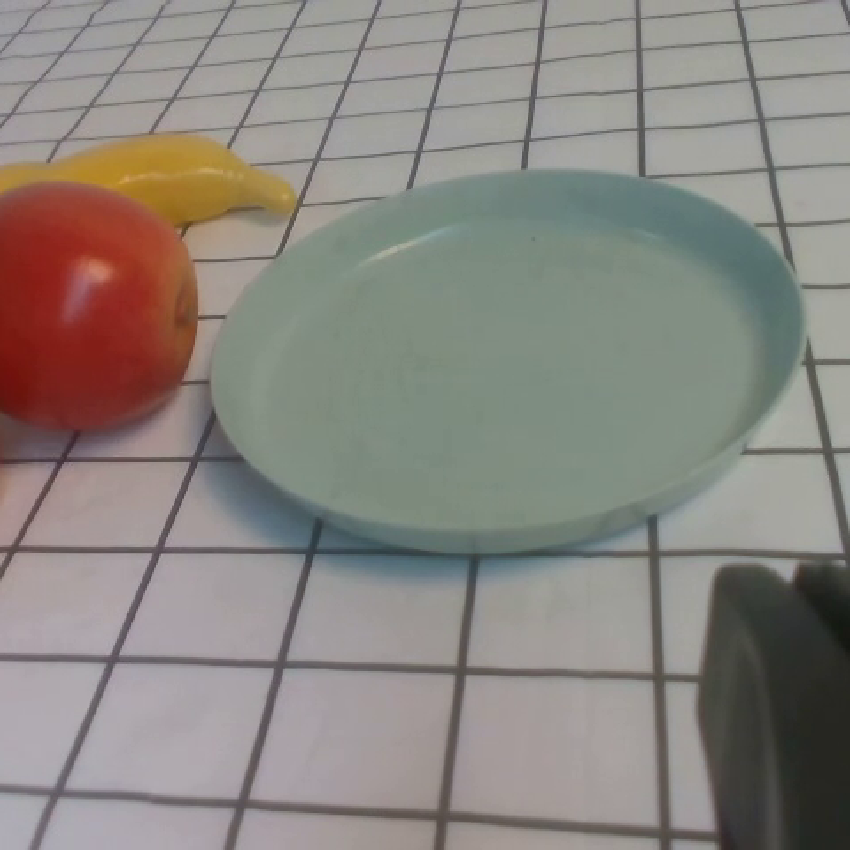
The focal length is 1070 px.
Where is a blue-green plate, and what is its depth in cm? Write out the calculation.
Position in the image: (510, 355)
Endpoints: (213, 393), (805, 331)
Apparent span = √((805 - 213)² + (393 - 331)²) = 595 px
Physical span ≈ 18.8 cm
Depth = focal length × physical span / apparent span = 1070 × 18.8 / 595 = 33.8 cm
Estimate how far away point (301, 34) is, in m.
0.64
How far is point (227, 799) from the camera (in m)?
0.26
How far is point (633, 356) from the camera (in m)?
0.35
